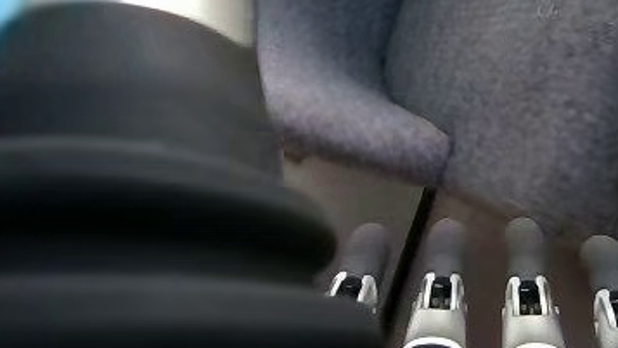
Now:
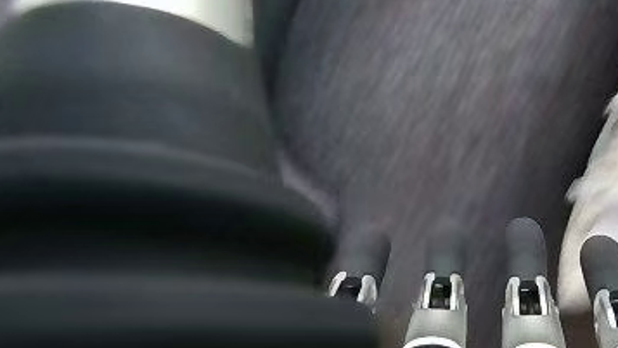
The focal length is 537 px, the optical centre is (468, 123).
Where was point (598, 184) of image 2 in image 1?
out of view
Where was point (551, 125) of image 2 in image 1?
out of view
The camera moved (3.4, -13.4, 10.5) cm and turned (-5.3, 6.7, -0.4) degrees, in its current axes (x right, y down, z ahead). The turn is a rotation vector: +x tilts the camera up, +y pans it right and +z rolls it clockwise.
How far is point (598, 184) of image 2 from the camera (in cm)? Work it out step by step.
In image 1: out of view, so can't triangulate
Depth by eye ≈ 39.3 cm
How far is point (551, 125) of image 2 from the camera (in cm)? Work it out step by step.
In image 1: out of view, so can't triangulate
Depth by eye ≈ 43.1 cm
